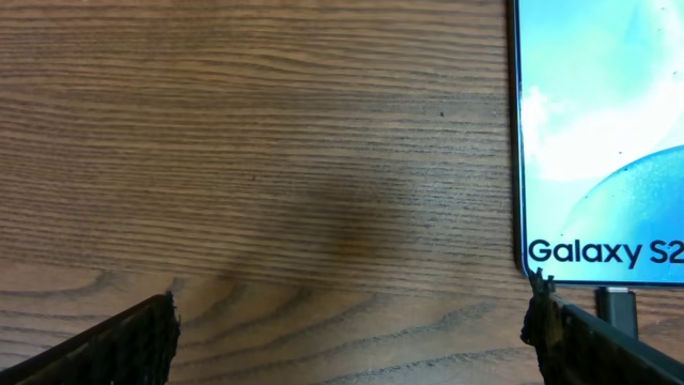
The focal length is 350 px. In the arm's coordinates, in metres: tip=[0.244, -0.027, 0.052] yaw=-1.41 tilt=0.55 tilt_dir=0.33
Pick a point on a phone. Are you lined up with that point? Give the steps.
Phone: pixel (596, 48)
Going straight down, the gripper lands at: (355, 280)
Offset right in the image ~ 0.102 m
Offset up in the image ~ 0.100 m
Image right, in the arm's axes = (cos(yaw), sin(yaw)) = (cos(-1.41), sin(-1.41)) = (0.160, -0.987)
Image up, in the arm's axes = (-sin(yaw), cos(yaw)) = (0.987, 0.160)
Move = offset right * image right + offset up * image up = 0.102 * (0.160, -0.987) + 0.100 * (0.987, 0.160) = (0.115, -0.085) m
Target = tip + move = (0.244, -0.027) + (0.115, -0.085) = (0.359, -0.112) m
Distance to move = sqrt(0.115**2 + (-0.085)**2) = 0.143 m
Lined up (within 0.02 m)? 0.143 >= 0.02, so no
